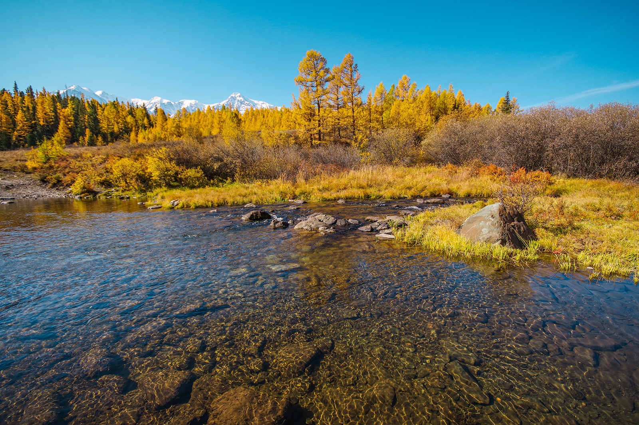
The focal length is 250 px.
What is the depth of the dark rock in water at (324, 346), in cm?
369.5
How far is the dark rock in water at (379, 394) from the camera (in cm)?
289.3
